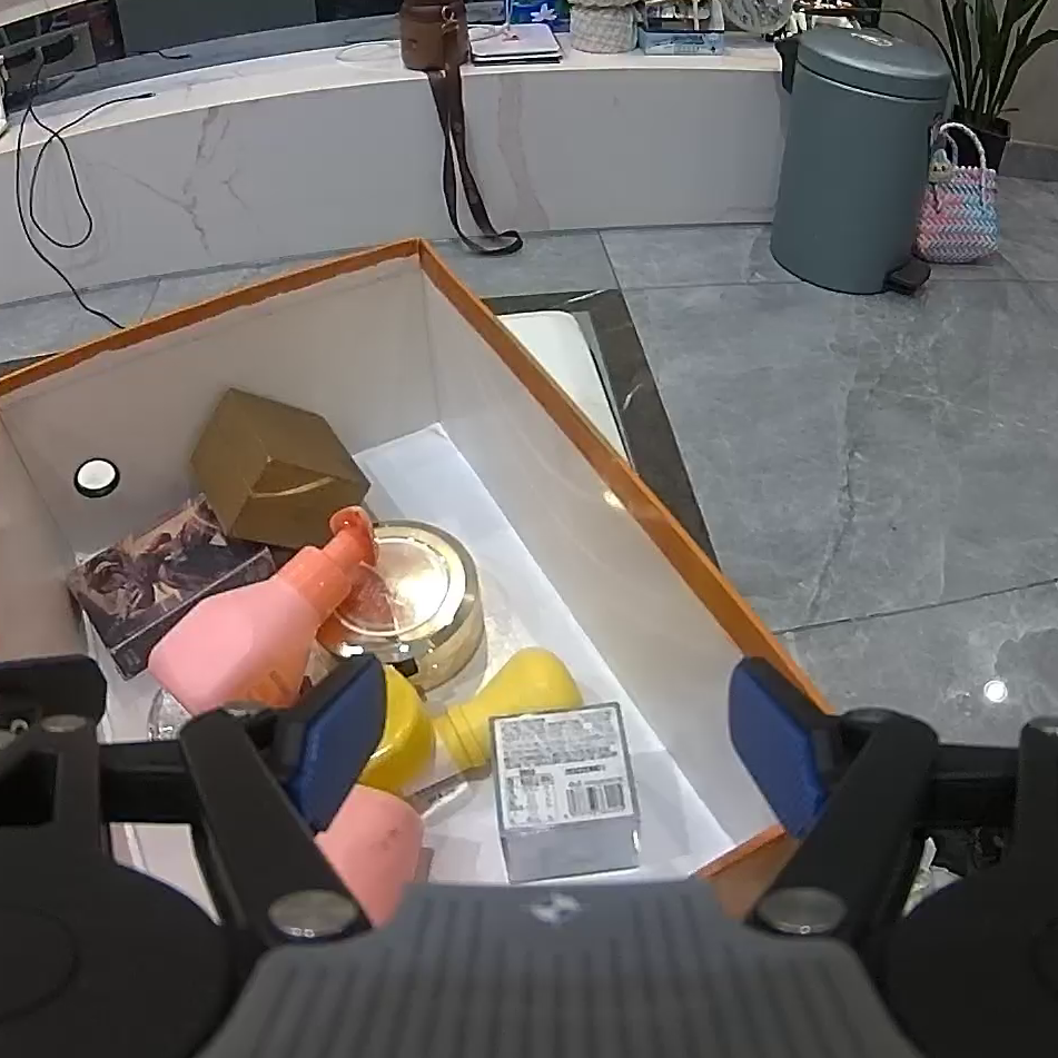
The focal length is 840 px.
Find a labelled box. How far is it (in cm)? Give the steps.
Position in the image: (569, 790)
Endpoints: (496, 804), (634, 784)
Size in the image = √((634 - 496)² + (804 - 784)²) = 139 px
Physical size ≈ 4.6 cm
Depth = focal length × physical size / size in the image = 840 × 4.6 / 139 = 27.8 cm
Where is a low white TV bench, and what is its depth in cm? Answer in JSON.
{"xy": [240, 150], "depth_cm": 122.2}
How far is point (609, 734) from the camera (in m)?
0.275
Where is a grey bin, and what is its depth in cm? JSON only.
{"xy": [858, 161], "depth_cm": 115.4}
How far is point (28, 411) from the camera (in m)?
0.309
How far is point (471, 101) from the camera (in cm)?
123.5
